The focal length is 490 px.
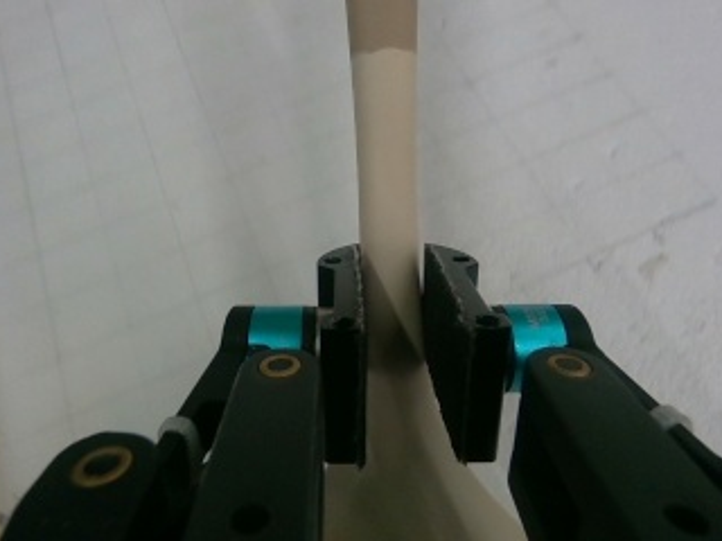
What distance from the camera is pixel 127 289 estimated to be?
0.159 meters

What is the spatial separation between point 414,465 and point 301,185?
105mm

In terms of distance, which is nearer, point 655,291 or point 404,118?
point 404,118

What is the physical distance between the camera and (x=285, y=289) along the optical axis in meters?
0.157

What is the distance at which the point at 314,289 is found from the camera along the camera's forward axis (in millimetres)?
156

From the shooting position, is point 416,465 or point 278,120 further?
point 278,120

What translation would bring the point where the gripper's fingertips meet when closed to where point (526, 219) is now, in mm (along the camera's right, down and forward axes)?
(49, -23, 49)

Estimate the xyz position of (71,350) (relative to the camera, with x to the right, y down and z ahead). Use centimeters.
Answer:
(-9.3, 2.6, 15.3)

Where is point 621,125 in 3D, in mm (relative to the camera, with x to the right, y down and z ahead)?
(91, -51, 173)

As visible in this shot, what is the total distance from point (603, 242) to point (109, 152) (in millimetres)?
176

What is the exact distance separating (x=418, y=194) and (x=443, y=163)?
15 mm

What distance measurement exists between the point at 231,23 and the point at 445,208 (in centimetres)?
12.1

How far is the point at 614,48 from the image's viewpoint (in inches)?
7.32

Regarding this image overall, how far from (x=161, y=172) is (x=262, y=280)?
0.059 m

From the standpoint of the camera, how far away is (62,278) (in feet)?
0.531

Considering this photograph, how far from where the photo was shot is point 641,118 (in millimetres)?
174

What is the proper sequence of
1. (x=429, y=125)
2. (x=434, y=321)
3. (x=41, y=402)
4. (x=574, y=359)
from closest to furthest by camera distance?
(x=574, y=359)
(x=434, y=321)
(x=41, y=402)
(x=429, y=125)

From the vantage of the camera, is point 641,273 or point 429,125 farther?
point 429,125

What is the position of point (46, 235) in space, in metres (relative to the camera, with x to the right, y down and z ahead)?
(-0.111, -0.012, 0.168)

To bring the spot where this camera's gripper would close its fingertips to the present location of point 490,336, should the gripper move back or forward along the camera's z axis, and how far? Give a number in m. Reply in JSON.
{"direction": "back", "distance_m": 0.040}

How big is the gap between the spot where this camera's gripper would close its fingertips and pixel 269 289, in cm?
5.6

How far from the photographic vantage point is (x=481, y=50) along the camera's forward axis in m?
0.188

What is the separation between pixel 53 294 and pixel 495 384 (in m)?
0.150

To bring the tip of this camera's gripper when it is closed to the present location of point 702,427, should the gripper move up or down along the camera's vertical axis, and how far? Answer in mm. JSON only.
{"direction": "down", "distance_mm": 37}

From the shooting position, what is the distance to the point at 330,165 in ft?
0.566

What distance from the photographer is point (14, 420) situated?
14.6cm

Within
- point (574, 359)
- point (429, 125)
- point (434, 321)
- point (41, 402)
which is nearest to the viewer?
point (574, 359)
